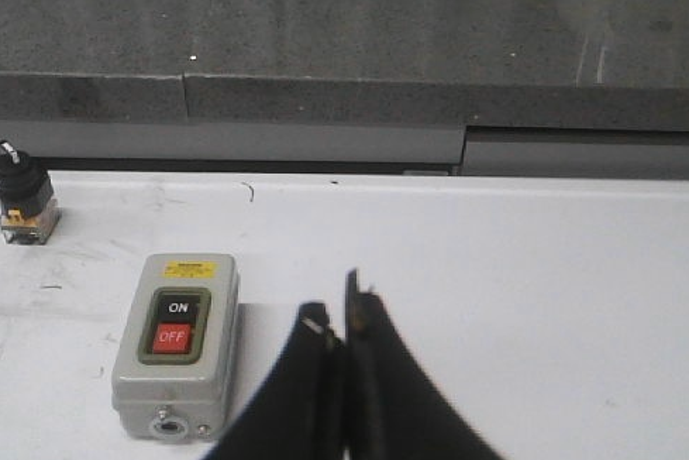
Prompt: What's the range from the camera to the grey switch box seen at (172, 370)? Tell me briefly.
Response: Maybe 35.9cm.

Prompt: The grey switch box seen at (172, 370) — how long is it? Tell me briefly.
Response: I make the grey switch box seen at (172, 370) about 10.6cm.

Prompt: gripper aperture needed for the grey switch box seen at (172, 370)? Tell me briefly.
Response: I'd put it at 6.1cm.

